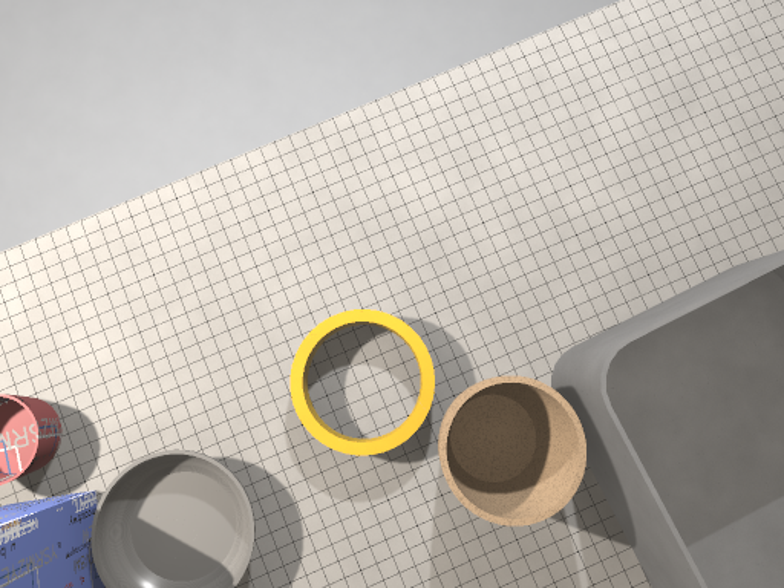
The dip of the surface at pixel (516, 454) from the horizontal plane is 0 degrees.
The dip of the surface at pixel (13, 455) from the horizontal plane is 0 degrees.
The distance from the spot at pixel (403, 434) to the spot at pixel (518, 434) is 3 in.
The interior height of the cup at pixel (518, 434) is 3 in.
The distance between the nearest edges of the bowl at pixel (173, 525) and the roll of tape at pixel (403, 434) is 2 in.
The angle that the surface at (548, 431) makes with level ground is 80 degrees.
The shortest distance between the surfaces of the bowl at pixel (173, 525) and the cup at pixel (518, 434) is 5 in.
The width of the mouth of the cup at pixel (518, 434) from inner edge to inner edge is 3 in.
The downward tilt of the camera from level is 82 degrees.
